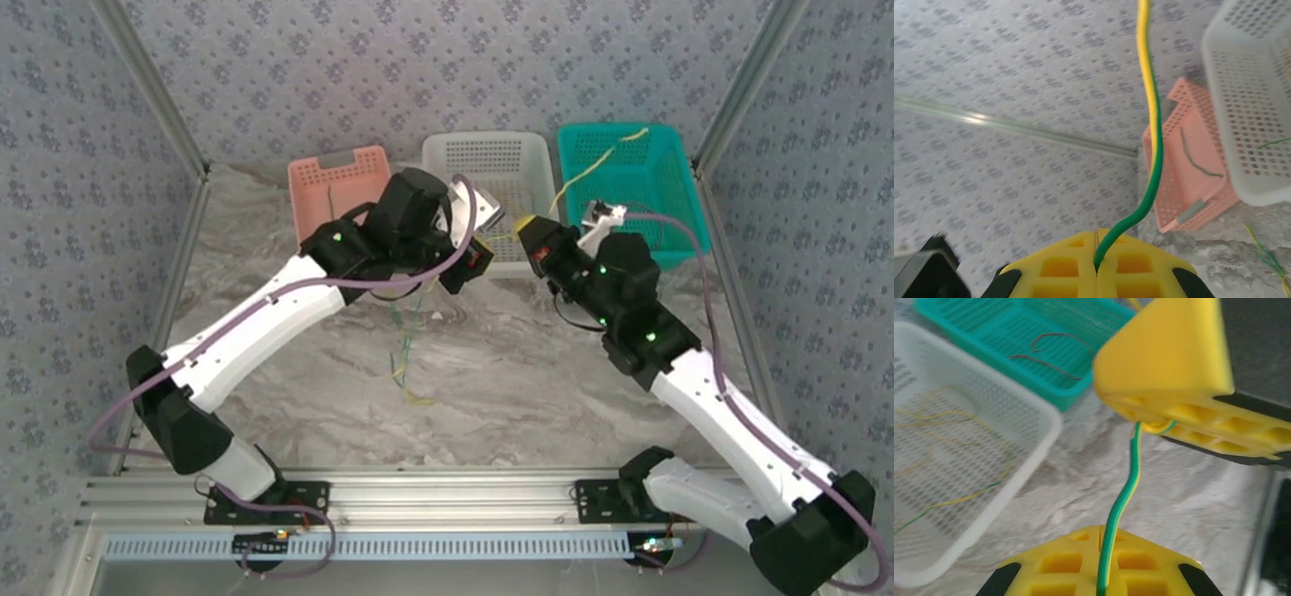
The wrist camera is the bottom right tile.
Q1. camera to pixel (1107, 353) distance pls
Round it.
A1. Roughly 7 cm.

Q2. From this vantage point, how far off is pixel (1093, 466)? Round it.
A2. Close to 43 cm.

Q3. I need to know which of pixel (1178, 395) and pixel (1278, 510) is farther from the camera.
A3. It's pixel (1278, 510).

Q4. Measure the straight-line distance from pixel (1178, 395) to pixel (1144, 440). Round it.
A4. About 42 cm apart.

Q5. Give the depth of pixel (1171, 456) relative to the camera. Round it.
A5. The camera is 46 cm from pixel (1171, 456).

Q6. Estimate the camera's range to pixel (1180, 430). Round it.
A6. Somewhere near 8 cm.

